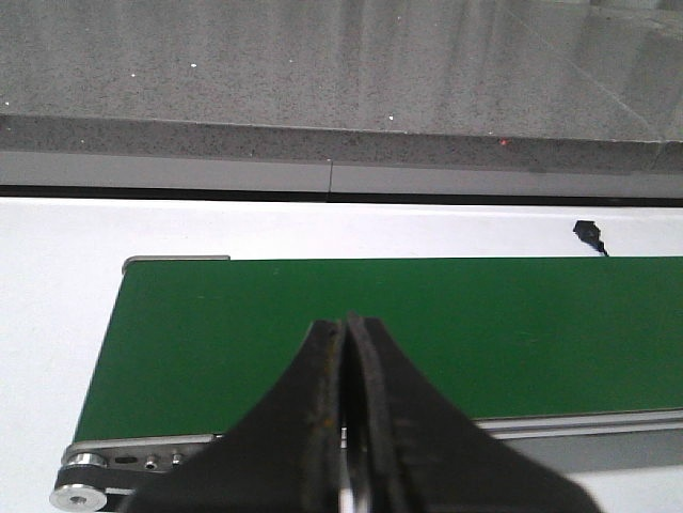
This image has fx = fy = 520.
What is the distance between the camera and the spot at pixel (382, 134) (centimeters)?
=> It's 56.1 cm away.
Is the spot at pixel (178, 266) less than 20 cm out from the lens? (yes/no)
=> no
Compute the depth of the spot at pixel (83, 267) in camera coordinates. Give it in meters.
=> Around 0.490 m.
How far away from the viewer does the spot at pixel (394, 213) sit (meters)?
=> Estimated at 0.609 m.
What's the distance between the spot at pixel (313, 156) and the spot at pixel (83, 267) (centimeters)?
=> Best guess: 25.3 cm.
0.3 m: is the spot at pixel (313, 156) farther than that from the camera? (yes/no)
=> yes
